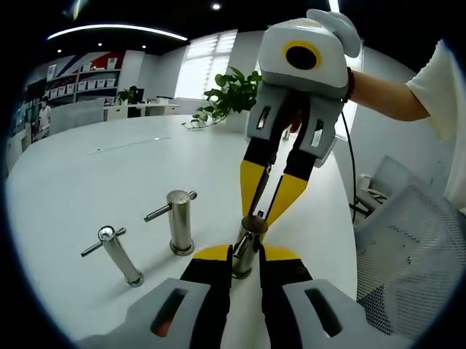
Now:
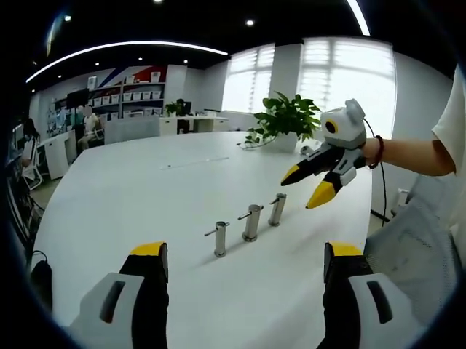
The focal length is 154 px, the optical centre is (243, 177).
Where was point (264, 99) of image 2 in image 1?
[217, 76]
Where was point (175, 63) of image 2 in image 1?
[133, 49]
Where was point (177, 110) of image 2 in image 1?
[129, 98]
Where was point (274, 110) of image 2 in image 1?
[227, 87]
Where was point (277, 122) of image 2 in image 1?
[229, 100]
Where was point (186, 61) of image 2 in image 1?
[144, 46]
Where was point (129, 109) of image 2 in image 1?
[83, 99]
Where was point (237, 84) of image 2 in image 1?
[193, 70]
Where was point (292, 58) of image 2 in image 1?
[253, 44]
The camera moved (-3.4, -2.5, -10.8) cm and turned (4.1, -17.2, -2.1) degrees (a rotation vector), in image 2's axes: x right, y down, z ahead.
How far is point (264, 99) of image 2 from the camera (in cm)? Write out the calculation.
Match in image 1: (217, 76)
Lens distortion: too large to triangulate
Estimated depth ≈ 86.0 cm
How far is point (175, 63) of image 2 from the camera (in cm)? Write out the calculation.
Match in image 1: (133, 49)
Lens distortion: too large to triangulate
Estimated depth ≈ 400.4 cm
